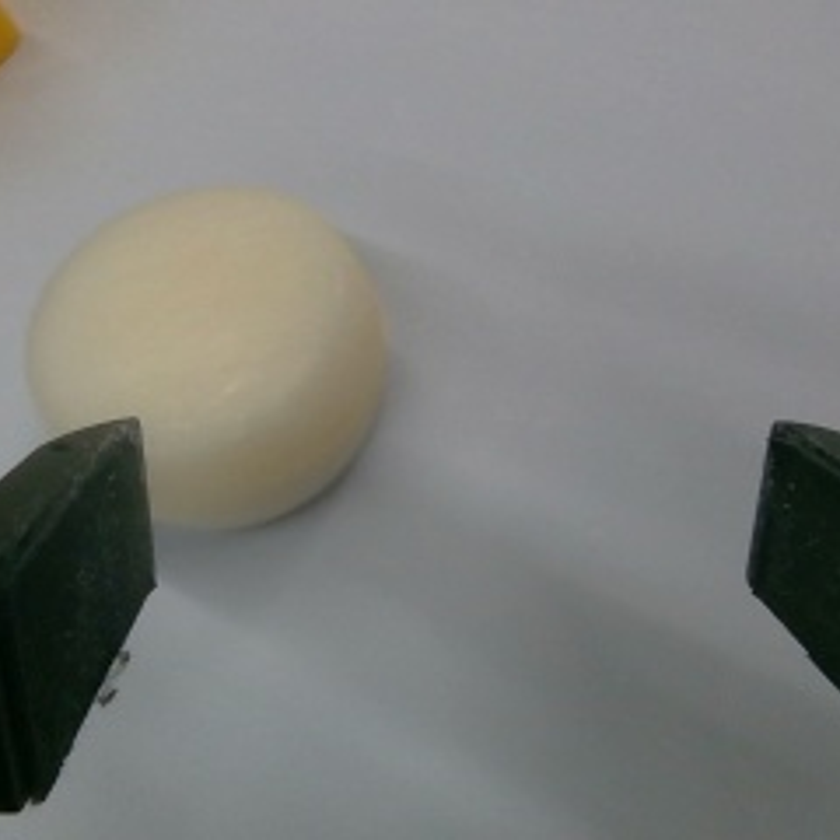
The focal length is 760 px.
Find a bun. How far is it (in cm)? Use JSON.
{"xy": [211, 351], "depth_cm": 13.2}
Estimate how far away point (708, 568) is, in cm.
13.2
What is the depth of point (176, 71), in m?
0.225
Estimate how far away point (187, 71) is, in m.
0.224
